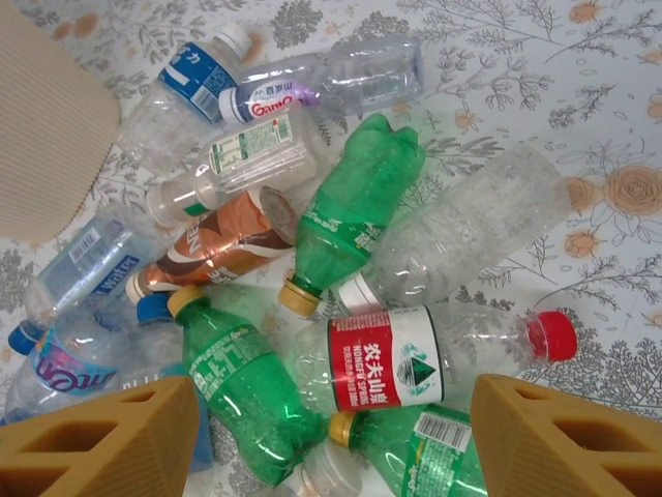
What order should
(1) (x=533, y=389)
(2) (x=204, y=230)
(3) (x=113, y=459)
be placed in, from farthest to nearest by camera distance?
(2) (x=204, y=230), (1) (x=533, y=389), (3) (x=113, y=459)

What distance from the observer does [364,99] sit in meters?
0.345

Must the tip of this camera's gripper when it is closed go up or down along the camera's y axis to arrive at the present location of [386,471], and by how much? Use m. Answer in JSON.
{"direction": "down", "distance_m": 0.105}

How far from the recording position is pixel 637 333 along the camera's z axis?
267 mm

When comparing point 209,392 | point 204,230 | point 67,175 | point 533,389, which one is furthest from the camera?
point 67,175

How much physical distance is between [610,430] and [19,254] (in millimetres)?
558

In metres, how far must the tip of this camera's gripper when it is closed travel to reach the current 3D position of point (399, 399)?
0.167

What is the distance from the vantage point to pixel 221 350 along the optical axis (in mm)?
286

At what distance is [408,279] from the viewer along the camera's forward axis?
0.882 feet

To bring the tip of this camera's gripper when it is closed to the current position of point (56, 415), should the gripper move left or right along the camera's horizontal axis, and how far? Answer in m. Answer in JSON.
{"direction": "left", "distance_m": 0.050}

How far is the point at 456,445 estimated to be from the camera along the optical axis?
0.230 m

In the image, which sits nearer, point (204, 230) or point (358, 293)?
point (358, 293)

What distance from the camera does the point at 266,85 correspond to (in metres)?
0.347

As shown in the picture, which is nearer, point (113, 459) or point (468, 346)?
point (113, 459)

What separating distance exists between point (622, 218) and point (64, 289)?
447mm

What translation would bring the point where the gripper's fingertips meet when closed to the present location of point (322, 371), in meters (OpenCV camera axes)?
(-0.007, 0.041, 0.153)

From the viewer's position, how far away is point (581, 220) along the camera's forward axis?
295 mm

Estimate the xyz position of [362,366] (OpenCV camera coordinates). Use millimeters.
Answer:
(18, 70, 242)

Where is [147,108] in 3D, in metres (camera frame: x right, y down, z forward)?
(-0.169, -0.128, 0.371)

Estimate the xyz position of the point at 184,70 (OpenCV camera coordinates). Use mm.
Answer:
(-134, -161, 368)

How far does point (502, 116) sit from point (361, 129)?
0.123m

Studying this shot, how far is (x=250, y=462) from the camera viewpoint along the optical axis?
26.8 cm

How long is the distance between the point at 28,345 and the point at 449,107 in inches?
16.92

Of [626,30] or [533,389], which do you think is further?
[626,30]

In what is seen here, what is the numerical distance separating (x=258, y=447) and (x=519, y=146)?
26.3 centimetres

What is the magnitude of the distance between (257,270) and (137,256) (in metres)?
0.110

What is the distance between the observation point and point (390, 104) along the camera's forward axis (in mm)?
349
